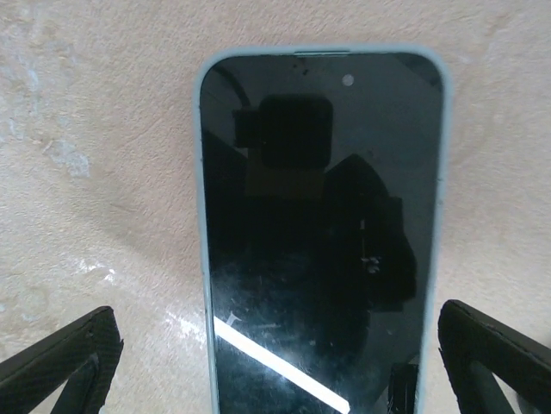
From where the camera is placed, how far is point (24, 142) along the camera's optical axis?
0.11 meters

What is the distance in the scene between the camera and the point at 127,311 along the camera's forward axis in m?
0.12

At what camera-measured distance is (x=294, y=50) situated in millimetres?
99

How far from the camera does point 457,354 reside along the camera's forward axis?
3.31 inches

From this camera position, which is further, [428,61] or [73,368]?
[428,61]

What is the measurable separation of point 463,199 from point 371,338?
0.184 ft

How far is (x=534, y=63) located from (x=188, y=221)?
12.0 centimetres

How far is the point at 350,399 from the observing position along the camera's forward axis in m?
0.12

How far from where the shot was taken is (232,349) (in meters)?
0.12

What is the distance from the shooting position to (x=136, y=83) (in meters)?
0.11

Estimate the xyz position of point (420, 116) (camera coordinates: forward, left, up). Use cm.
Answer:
(10.0, -4.5, 2.7)

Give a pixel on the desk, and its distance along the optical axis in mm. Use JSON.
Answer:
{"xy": [95, 129], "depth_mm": 109}

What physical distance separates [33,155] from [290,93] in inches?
3.44

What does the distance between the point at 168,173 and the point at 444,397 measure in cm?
13.1

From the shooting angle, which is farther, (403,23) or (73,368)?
(403,23)

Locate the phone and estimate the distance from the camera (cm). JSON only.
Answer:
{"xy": [318, 224], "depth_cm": 10.7}

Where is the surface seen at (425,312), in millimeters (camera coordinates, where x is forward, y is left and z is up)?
(113, -52, -37)

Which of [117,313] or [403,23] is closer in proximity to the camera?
[403,23]

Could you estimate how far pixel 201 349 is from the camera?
4.89 inches
